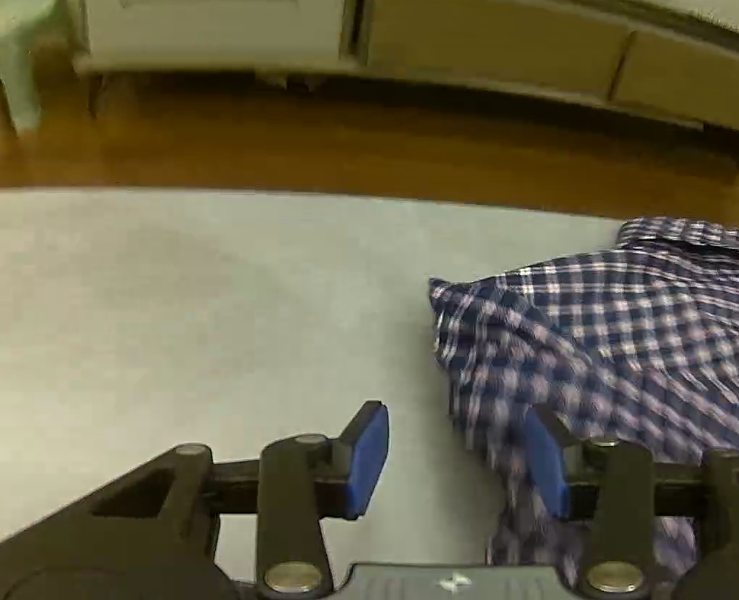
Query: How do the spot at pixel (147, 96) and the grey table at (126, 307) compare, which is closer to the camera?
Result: The grey table at (126, 307), by the look of it.
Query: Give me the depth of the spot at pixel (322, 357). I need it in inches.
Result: Its depth is about 8.5 inches.
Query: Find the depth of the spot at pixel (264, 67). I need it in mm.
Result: Somewhere near 1057 millimetres.
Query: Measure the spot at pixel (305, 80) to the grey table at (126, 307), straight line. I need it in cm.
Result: ~111.8 centimetres
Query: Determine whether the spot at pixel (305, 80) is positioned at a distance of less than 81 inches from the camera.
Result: yep
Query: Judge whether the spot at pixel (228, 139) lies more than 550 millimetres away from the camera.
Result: yep
